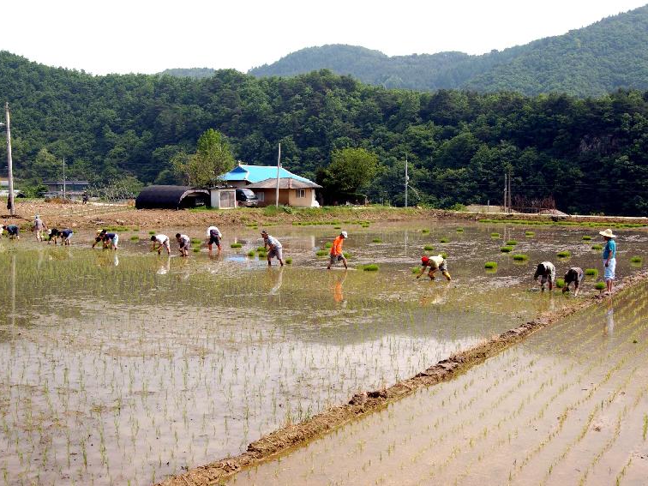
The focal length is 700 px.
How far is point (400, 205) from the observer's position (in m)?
76.7

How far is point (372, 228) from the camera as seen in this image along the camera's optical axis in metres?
46.9

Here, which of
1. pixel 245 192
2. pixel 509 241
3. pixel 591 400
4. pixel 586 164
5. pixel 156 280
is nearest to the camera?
pixel 591 400

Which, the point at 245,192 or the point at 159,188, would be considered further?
the point at 245,192

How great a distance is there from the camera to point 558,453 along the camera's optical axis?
752 centimetres

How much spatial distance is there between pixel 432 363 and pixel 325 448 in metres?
3.95

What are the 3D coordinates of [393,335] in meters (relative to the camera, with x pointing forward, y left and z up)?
(13.06, -1.29, -1.73)

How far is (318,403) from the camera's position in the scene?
909 cm

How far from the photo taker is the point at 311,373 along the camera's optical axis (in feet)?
34.2

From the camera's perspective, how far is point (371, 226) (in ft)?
161

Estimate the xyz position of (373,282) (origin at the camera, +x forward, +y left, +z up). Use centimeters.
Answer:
(1986, -140, -112)

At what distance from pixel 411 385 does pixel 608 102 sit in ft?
243

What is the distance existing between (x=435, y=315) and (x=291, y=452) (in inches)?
318

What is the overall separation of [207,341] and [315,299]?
16.1 feet

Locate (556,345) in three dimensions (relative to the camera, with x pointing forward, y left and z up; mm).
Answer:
(12320, -4082, -1790)

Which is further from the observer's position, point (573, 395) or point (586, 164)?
point (586, 164)

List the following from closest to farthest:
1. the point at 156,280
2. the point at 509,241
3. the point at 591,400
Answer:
1. the point at 591,400
2. the point at 156,280
3. the point at 509,241

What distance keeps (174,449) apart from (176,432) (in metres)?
0.45

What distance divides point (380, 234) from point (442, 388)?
31205mm

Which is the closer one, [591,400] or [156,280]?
[591,400]

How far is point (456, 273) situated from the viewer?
73.2 feet

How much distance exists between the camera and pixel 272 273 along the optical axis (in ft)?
70.7

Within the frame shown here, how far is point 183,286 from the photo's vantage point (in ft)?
60.5
